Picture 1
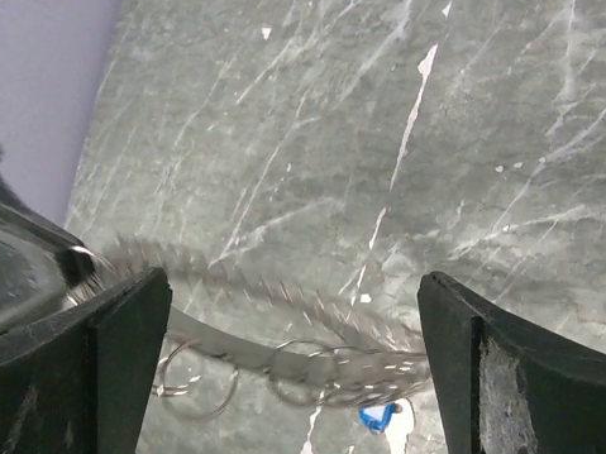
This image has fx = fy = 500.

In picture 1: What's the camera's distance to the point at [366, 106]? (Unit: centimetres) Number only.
36.0
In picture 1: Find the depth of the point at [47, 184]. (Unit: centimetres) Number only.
68.8
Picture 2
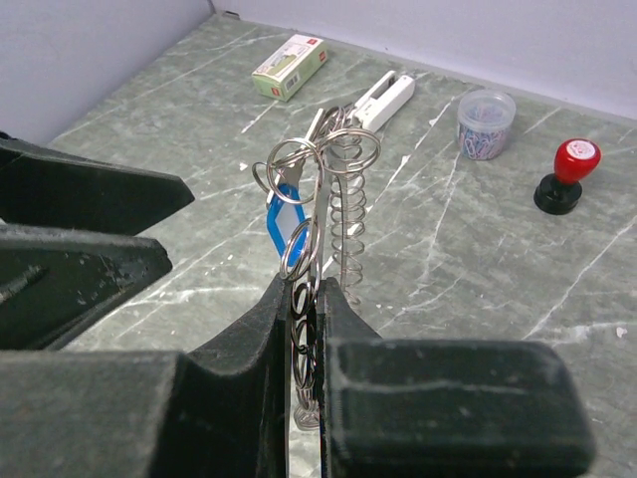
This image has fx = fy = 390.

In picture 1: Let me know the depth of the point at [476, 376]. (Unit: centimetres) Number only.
9.6
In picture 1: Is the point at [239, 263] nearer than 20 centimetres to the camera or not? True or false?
False
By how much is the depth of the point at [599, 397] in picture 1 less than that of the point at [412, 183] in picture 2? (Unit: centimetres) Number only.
39.9
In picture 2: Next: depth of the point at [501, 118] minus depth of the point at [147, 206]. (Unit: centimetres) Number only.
23.6
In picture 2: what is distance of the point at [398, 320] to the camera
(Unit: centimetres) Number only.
37.0
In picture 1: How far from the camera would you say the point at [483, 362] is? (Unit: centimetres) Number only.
9.2
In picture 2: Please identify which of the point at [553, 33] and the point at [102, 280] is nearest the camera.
point at [102, 280]
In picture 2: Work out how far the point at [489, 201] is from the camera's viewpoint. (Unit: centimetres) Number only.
42.5
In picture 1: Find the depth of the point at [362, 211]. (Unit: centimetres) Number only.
35.1
